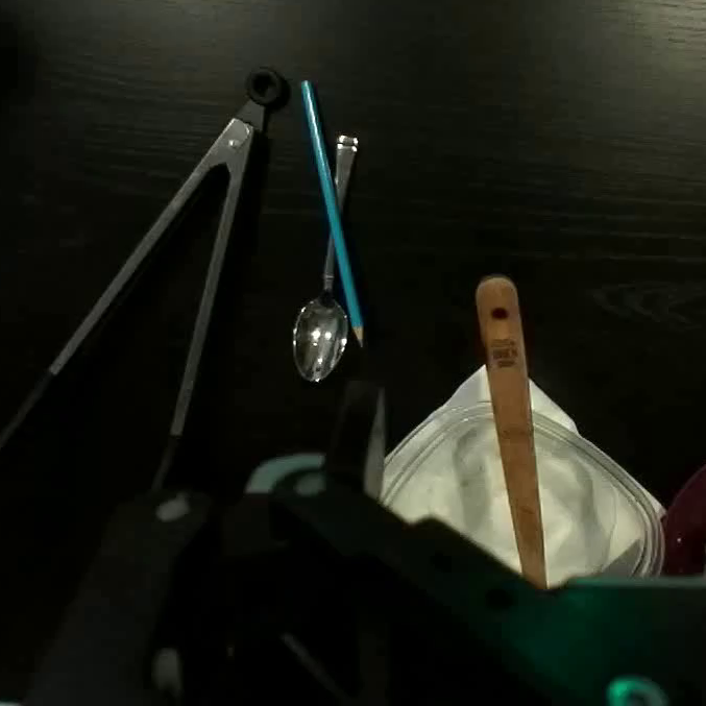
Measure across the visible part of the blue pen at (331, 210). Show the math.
Physical size ≈ 17.3 cm
Endpoints: (304, 81), (361, 344)
Size in the image = √((361 - 304)² + (344 - 81)²) = 269 px
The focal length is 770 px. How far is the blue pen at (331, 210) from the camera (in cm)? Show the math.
Depth = focal length × physical size / size in the image = 770 × 17.3 / 269 = 49.5 cm
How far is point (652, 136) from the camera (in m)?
0.482
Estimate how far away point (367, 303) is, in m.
0.520
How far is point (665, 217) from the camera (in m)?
0.491
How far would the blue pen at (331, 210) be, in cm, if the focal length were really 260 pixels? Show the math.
Depth = focal length × physical size / size in the image = 260 × 17.3 / 269 = 16.7 cm
